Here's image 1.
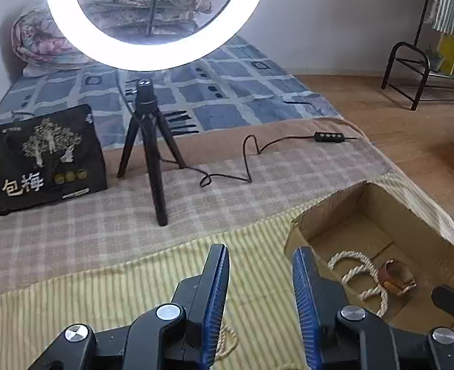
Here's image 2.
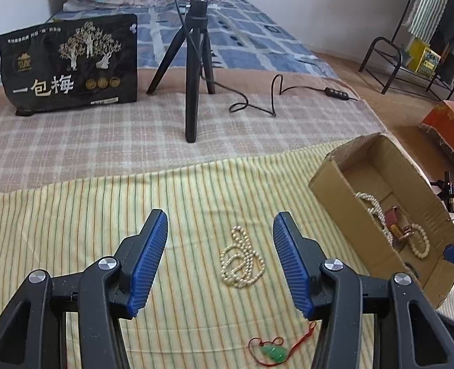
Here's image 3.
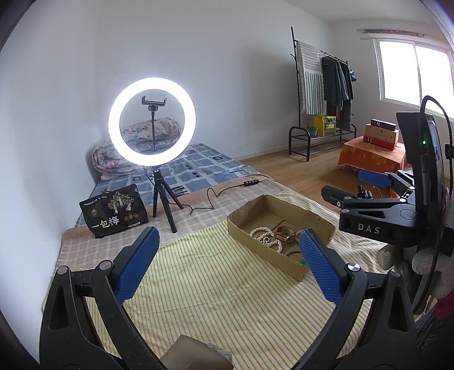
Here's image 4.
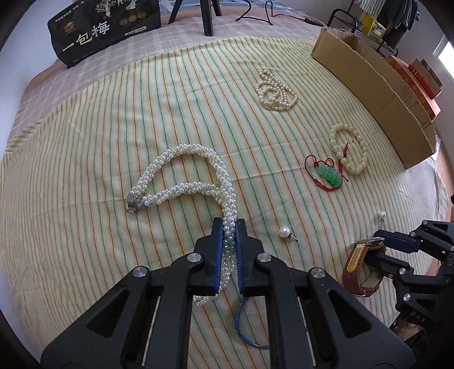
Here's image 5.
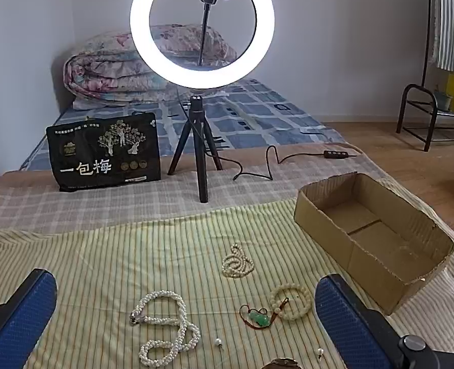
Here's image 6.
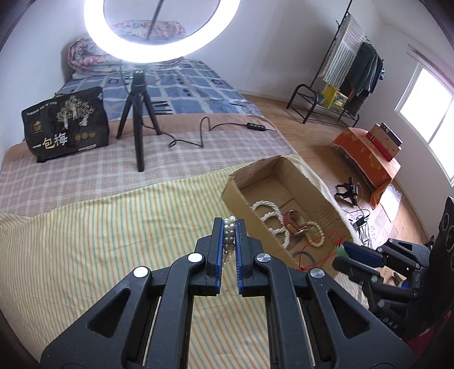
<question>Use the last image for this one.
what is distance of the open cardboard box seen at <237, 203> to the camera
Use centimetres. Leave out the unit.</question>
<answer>29.4</answer>
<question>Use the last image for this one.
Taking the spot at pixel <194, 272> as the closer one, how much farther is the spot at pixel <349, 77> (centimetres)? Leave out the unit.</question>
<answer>141.9</answer>
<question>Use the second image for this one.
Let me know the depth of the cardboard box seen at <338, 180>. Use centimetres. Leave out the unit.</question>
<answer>27.5</answer>
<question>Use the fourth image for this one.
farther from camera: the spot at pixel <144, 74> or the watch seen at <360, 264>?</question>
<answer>spot at pixel <144, 74></answer>
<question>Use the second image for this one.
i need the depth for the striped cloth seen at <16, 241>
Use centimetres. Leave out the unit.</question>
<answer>19.3</answer>
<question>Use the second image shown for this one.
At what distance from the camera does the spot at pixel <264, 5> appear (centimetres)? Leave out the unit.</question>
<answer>130.6</answer>
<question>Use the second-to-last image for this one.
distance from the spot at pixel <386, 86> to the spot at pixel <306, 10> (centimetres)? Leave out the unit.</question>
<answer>86.4</answer>
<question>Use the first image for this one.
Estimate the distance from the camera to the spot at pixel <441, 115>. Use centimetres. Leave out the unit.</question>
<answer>161.5</answer>
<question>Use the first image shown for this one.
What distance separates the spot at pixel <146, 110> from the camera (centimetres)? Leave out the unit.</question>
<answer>39.4</answer>
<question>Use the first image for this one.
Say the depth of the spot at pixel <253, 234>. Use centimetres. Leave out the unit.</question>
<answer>42.3</answer>
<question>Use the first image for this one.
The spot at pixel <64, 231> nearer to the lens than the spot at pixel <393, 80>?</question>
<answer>Yes</answer>
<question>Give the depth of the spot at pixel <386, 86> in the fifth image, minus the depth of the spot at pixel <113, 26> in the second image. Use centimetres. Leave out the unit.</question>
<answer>179.5</answer>
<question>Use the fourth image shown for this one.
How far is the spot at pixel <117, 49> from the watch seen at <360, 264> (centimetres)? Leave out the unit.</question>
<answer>44.1</answer>
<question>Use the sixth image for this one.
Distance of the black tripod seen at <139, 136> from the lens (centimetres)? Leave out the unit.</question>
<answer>31.1</answer>
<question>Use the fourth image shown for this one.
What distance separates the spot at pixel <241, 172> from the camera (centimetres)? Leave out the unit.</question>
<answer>13.6</answer>
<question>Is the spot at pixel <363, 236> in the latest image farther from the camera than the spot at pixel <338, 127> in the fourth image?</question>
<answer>Yes</answer>
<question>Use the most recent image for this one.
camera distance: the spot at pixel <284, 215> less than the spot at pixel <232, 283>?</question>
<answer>No</answer>
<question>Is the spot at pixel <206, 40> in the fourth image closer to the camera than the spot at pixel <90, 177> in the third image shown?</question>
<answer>Yes</answer>
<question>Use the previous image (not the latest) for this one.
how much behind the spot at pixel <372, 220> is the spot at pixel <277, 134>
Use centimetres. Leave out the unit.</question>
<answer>42.7</answer>
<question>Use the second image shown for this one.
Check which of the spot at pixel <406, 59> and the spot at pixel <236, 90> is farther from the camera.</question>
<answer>spot at pixel <406, 59></answer>
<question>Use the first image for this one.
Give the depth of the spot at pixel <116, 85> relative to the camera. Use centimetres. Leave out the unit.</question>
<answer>83.0</answer>
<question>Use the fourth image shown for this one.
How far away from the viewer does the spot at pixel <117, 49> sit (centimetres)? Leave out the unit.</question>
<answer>20.1</answer>
